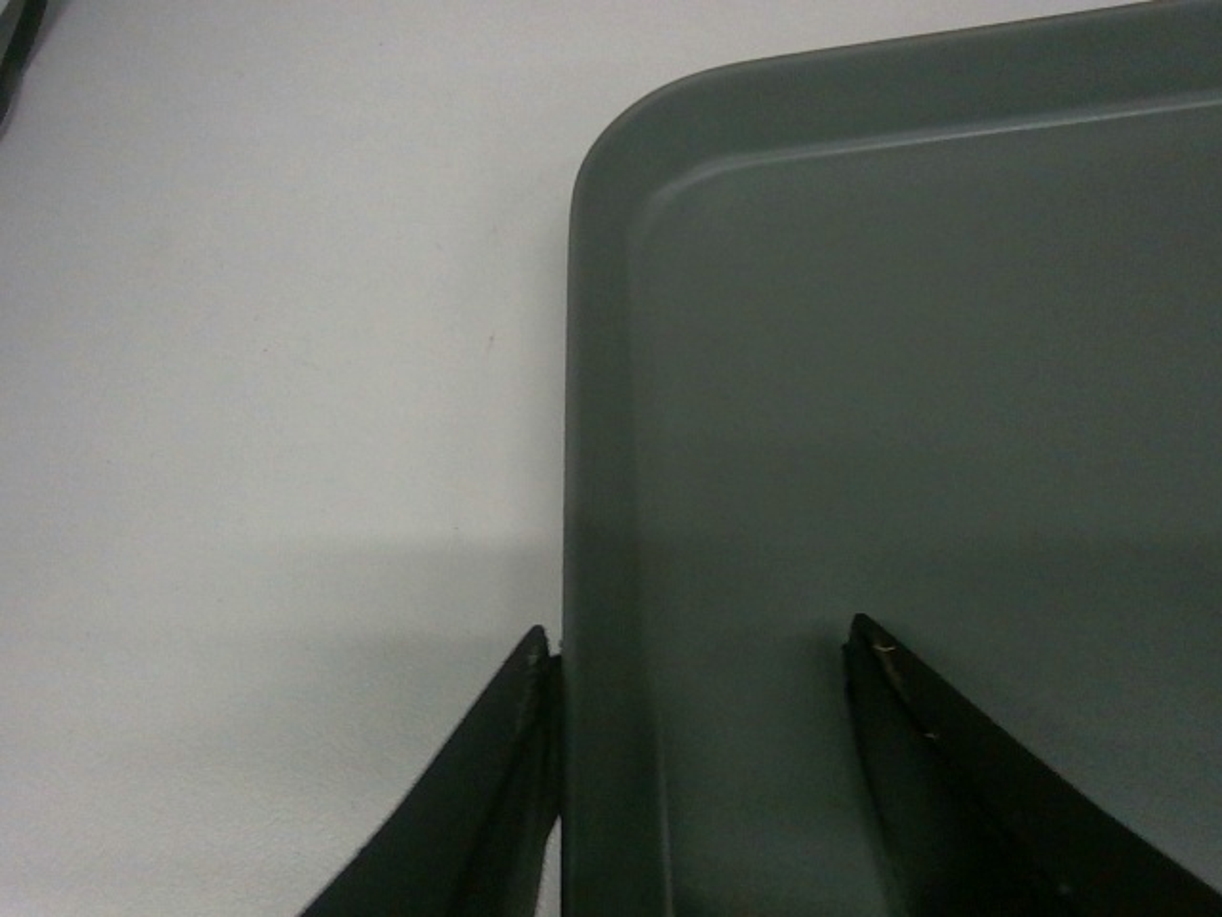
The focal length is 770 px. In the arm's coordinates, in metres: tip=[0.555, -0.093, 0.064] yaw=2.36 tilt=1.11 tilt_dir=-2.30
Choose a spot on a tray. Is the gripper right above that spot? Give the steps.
Tray: at (898, 285)
Going straight down, the gripper lands at: (693, 666)
Error right in the image ≈ 0.041 m
Error up in the image ≈ 0.064 m
Image right, in the arm's axes = (cos(yaw), sin(yaw)) = (cos(2.36), sin(2.36)) = (-0.710, 0.704)
Image up, in the arm's axes = (-sin(yaw), cos(yaw)) = (-0.704, -0.710)
Move = error right × image right + error up × image up = 0.041 × (-0.710, 0.704) + 0.064 × (-0.704, -0.710) = (-0.074, -0.017) m
New position = tip + move = (0.555, -0.093) + (-0.074, -0.017) = (0.481, -0.110) m
Distance to move = √((-0.074)² + (-0.017)²) = 0.076 m
Lined up (within 0.02 m)? 0.076 ≥ 0.02, so no
